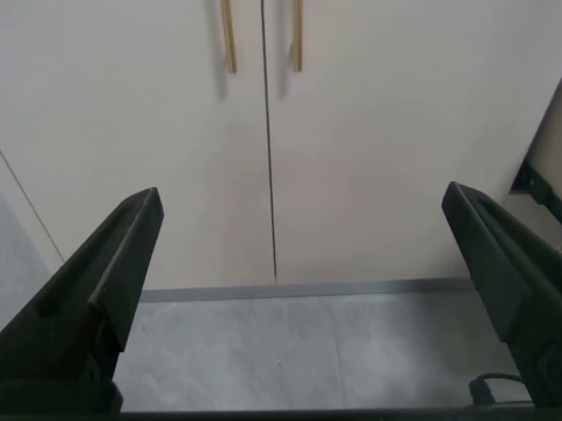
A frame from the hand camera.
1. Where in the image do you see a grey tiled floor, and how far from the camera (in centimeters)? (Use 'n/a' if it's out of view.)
(x=301, y=345), 77.5 cm
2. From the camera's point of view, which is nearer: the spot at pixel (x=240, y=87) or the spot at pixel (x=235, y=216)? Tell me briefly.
Closer: the spot at pixel (x=240, y=87)
